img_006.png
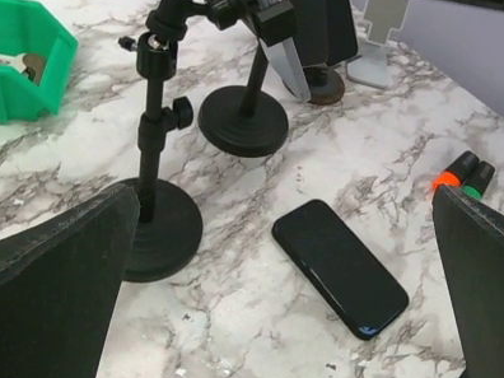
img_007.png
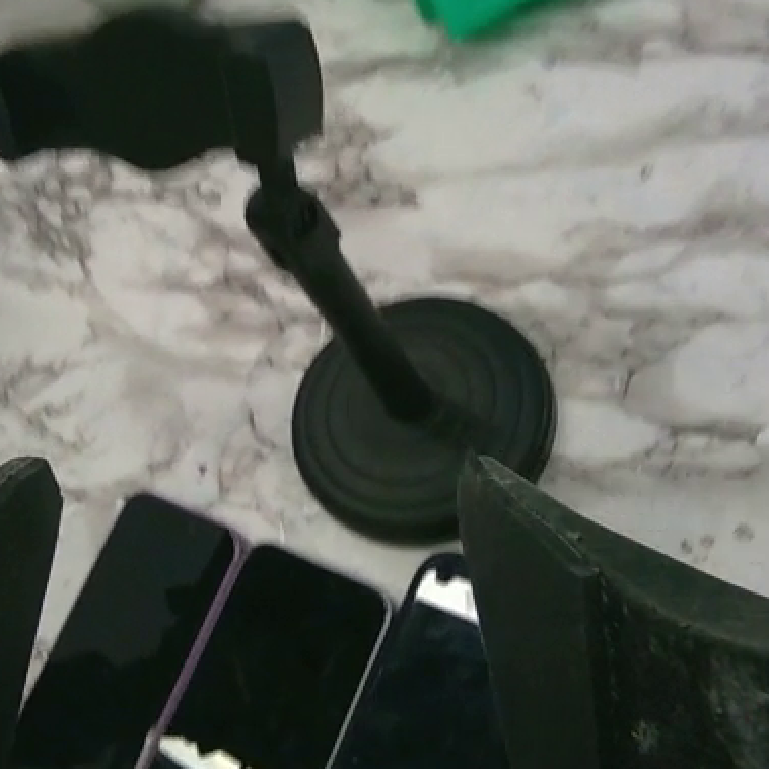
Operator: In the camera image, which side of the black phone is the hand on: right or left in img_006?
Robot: left
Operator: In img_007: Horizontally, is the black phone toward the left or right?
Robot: left
